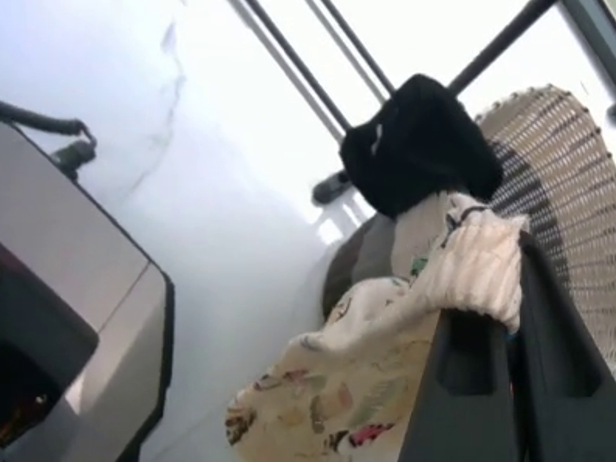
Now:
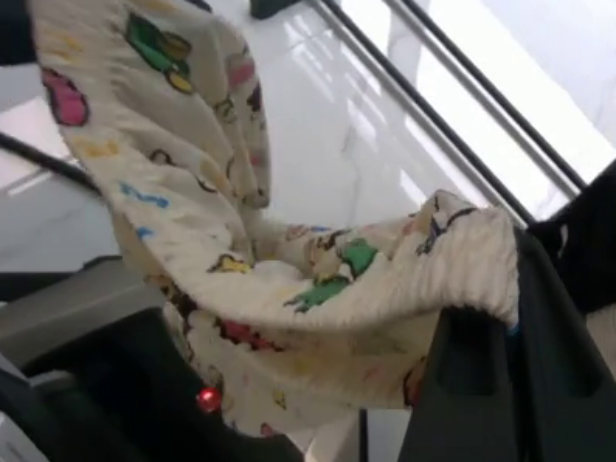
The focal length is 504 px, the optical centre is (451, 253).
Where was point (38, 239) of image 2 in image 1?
out of view
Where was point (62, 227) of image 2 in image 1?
out of view
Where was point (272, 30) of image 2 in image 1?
out of view
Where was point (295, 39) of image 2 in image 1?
out of view
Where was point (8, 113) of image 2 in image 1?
out of view
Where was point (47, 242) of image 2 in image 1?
out of view
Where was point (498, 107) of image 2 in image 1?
[341, 31]
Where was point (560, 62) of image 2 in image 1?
[406, 0]
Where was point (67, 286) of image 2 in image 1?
out of view
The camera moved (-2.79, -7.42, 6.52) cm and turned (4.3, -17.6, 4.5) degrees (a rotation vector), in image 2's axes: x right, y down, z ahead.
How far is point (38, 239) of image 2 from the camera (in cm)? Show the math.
Same point in image 1: out of view, so can't triangulate
Depth ≈ 76.2 cm
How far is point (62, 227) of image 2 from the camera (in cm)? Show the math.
Same point in image 1: out of view, so can't triangulate
Depth ≈ 77.4 cm
